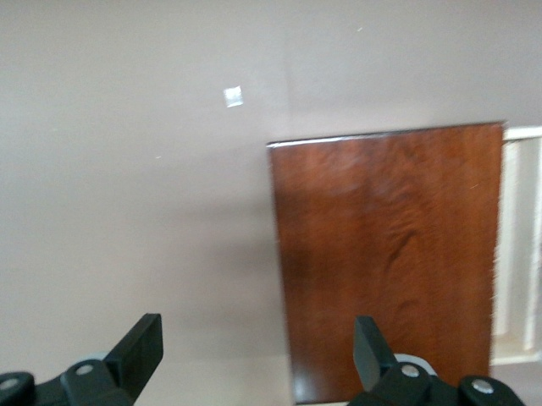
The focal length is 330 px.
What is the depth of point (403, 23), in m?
0.515
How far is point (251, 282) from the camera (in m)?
0.617
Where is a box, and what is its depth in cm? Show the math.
Location: (389, 254)
Edge pixels: (281, 275), (494, 253)
Size in pixels = sqrt((494 - 281)^2 + (275 - 253)^2) = 214 px
Real size: about 25.0 cm
Depth = focal length * real size / size in pixels = 330 * 25.0 / 214 = 38.6 cm
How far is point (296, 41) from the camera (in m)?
0.523
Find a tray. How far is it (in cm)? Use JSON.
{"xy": [518, 245], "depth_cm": 47.3}
